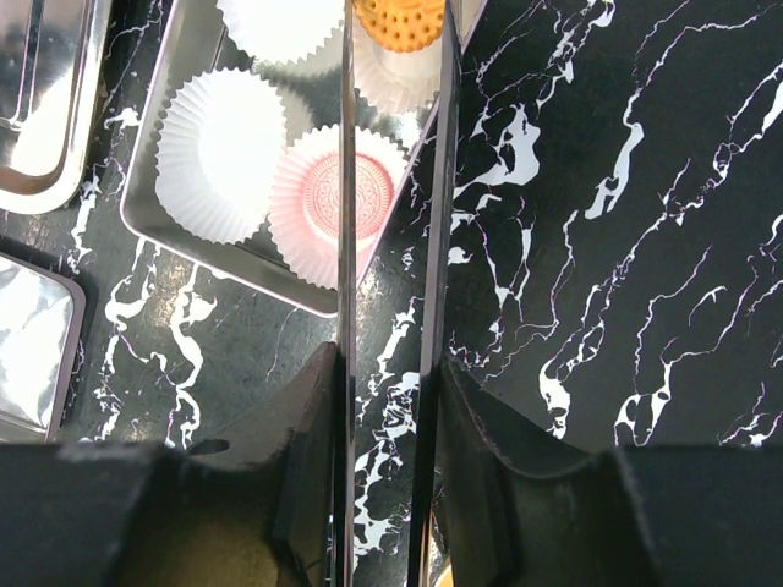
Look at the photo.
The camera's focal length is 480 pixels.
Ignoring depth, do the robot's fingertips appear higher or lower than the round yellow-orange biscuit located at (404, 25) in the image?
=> The robot's fingertips are lower in the image.
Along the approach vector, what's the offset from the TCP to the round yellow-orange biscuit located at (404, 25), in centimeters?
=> 12.6 centimeters from the fingertips.
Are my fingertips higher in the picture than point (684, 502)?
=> Yes.
